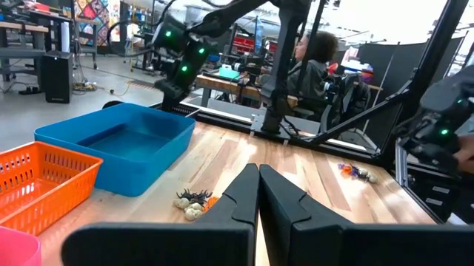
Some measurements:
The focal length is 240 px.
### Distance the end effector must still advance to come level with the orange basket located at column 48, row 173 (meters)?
Around 0.228 m forward.

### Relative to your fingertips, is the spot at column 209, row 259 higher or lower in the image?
In the image, the spot at column 209, row 259 appears lower than the fingertips.

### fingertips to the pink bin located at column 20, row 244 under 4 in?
no

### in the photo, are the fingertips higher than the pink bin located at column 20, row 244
Yes.

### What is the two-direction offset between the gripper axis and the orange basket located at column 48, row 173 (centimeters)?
Shift 30.6 cm to the left and 12.6 cm down.

